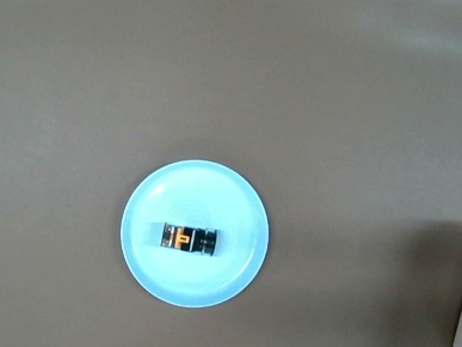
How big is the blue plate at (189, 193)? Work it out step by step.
Physical size ≈ 18.7 cm
Opposite edges: (121, 233), (268, 233)
Apparent size = 268 - 121 = 147 px
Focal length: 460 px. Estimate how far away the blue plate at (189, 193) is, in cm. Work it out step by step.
Distance from the camera = focal length · physical size / apparent size = 460 · 18.7 / 147 = 58.5 cm
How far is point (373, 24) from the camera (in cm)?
59.0
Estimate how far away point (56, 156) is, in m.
0.59
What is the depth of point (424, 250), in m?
0.61
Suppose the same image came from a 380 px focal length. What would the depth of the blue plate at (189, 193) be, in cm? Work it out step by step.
Distance from the camera = focal length · physical size / apparent size = 380 · 18.7 / 147 = 48.3 cm
